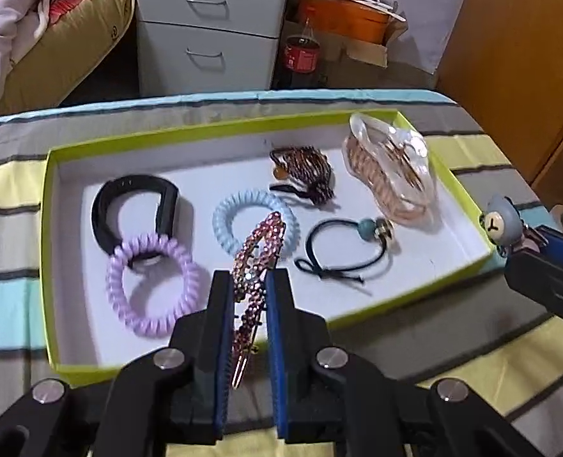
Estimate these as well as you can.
nearest pick (point column 476, row 177, point column 469, row 95) ... point column 476, row 177
nearest pick (point column 510, row 284, point column 133, row 72) ... point column 510, row 284
nearest pick (point column 385, row 450, point column 42, row 206) ... point column 385, row 450
point column 361, row 379 depth estimate ... 76 millimetres
point column 385, row 450 → point column 510, row 284 length ... 113 millimetres
distance between point column 476, row 177 and point column 42, row 206 ... 350 millimetres
distance between point column 133, row 72 and point column 361, row 379 ... 1203 millimetres
